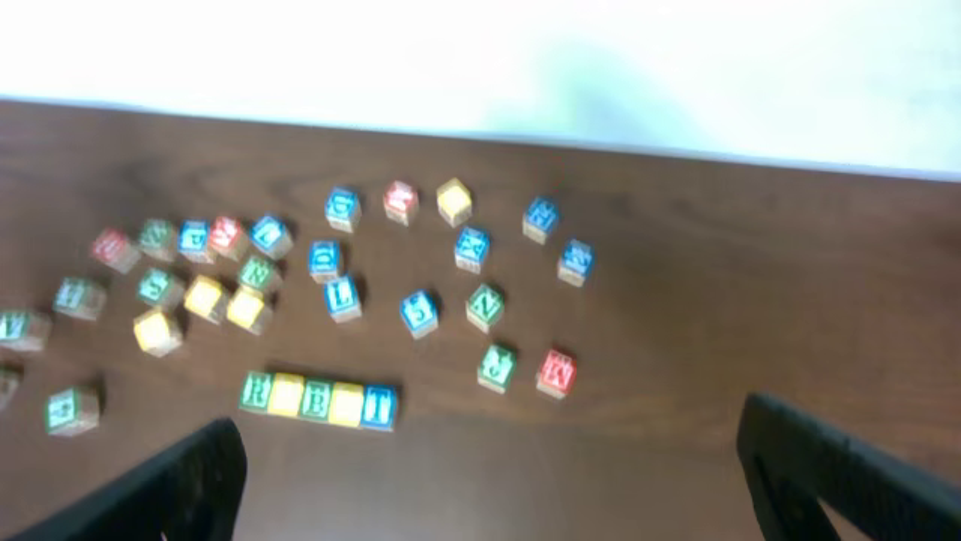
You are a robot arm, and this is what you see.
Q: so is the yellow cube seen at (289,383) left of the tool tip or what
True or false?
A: true
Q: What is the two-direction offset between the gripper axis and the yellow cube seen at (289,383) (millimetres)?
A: left: 187 / down: 234
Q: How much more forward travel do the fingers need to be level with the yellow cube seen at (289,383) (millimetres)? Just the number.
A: 318
